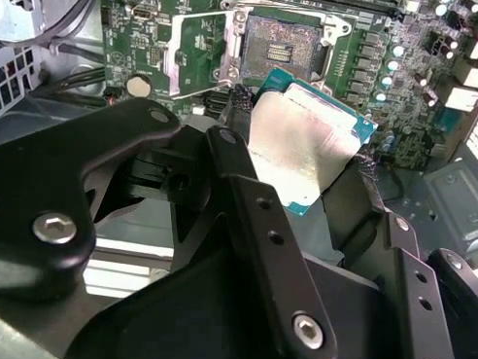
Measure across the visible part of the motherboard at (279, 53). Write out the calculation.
Physical size ≈ 29.3 cm
Edge pixels: (105, 53), (464, 53)
Size in the image = 464 − 105 = 359 px
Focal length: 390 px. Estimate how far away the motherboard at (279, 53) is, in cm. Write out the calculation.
Distance = focal length × physical size / size in the image = 390 × 29.3 / 359 = 31.8 cm
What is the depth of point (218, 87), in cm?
33.3
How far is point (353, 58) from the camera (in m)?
0.316
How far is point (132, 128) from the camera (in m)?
0.095
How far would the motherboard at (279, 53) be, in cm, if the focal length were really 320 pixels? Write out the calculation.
Distance = focal length × physical size / size in the image = 320 × 29.3 / 359 = 26.1 cm
